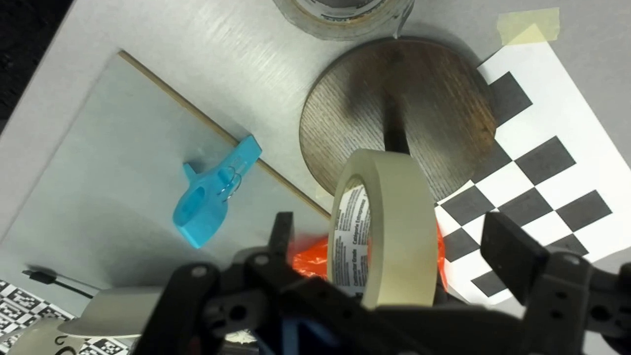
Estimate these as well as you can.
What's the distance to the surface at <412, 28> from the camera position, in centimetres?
29
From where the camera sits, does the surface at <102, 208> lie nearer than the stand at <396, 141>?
no
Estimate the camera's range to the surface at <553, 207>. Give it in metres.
0.37
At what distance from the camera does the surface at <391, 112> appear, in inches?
12
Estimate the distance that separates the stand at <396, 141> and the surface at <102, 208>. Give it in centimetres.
34
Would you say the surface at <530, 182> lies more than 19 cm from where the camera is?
yes
